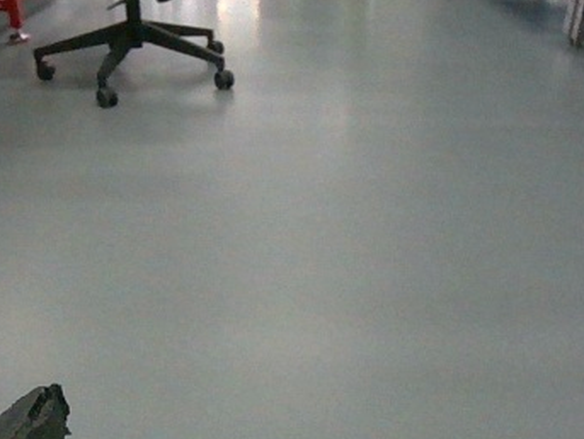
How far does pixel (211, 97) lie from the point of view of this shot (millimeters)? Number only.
2055
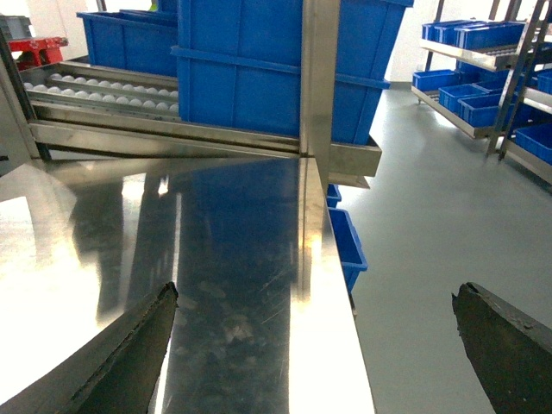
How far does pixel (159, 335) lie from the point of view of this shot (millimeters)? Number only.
91
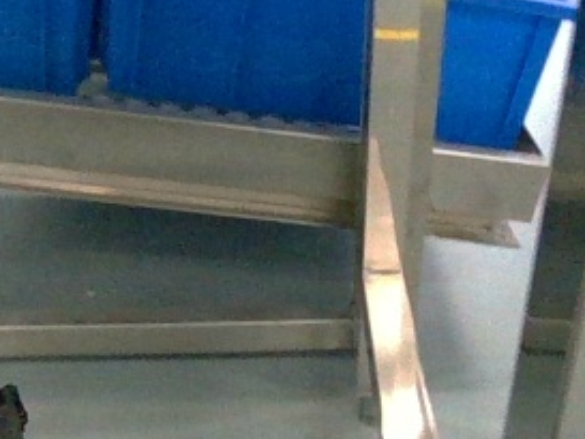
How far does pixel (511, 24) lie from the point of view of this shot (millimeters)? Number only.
849
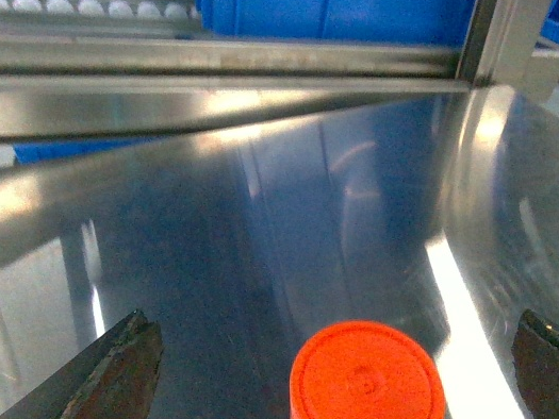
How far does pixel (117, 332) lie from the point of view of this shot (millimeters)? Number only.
87
